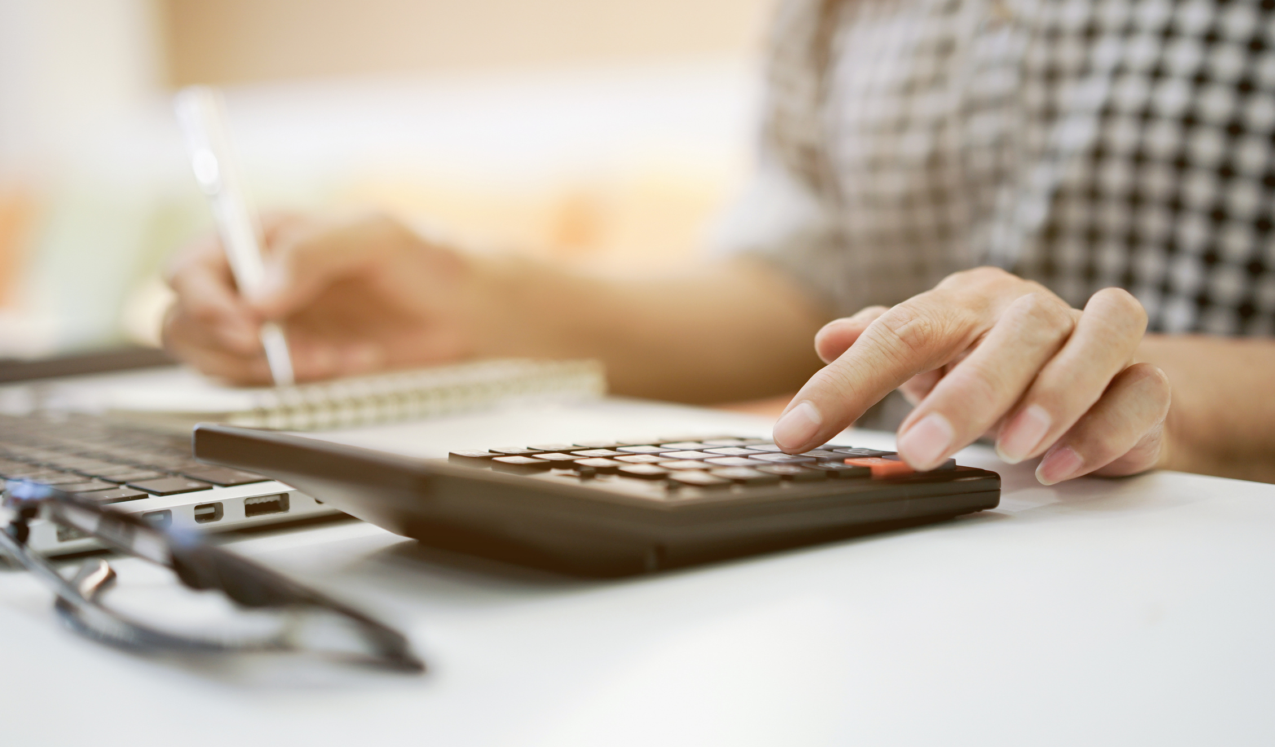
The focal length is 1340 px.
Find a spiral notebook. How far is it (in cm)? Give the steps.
Location: (352, 397)
Endpoints: (96, 408), (604, 381)
Apparent size = sqrt((604 - 96)^2 + (408 - 381)^2) = 509 px
Real size: about 17.4 cm
Depth = focal length * real size / apparent size = 1340 * 17.4 / 509 = 45.8 cm
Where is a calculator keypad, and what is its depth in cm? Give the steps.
Location: (690, 467)
Endpoints: (449, 455), (954, 467)
Apparent size = sqrt((954 - 449)^2 + (467 - 455)^2) = 505 px
Real size: about 10.7 cm
Depth = focal length * real size / apparent size = 1340 * 10.7 / 505 = 28.4 cm
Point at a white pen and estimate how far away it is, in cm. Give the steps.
Location: (230, 208)
Endpoints: (192, 88), (286, 384)
Apparent size = sqrt((286 - 192)^2 + (384 - 88)^2) = 311 px
Real size: about 12.9 cm
Depth = focal length * real size / apparent size = 1340 * 12.9 / 311 = 55.6 cm
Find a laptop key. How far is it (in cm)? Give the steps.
Location: (223, 476)
Endpoints: (181, 472), (269, 478)
Apparent size = sqrt((269 - 181)^2 + (478 - 472)^2) = 88 px
Real size: about 2.0 cm
Depth = focal length * real size / apparent size = 1340 * 2.0 / 88 = 30.5 cm
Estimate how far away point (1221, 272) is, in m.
0.483
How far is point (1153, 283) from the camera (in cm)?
50.2
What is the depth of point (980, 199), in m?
0.568
